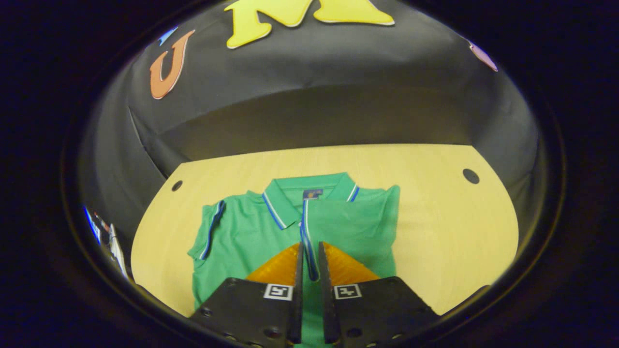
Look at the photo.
In this image, the depth of the green polo shirt at (x=252, y=232) is roughly 22 centimetres.
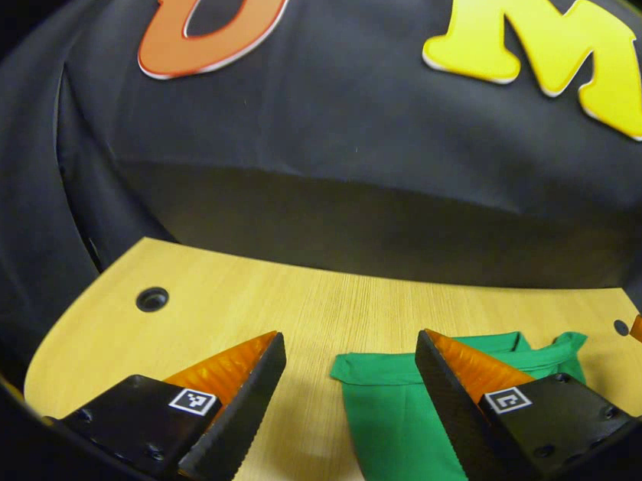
In this image, the depth of the wooden table at (x=229, y=313) is roughly 28 centimetres.
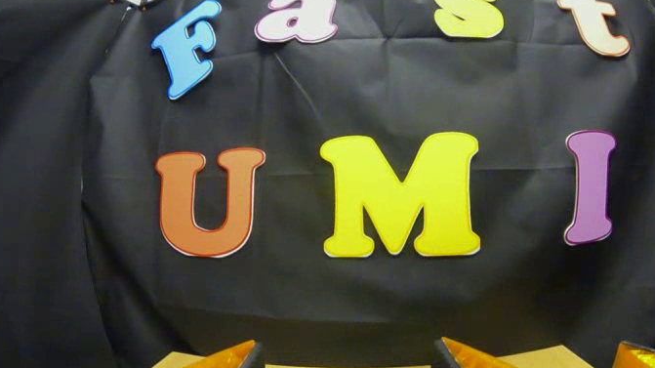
In this image, the depth of the spot at (x=585, y=25) is roughly 54 centimetres.
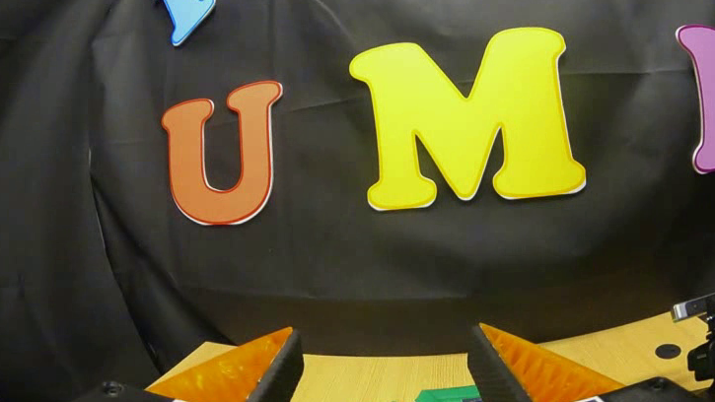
In this image, the depth of the spot at (x=543, y=264) is roughly 41 centimetres.
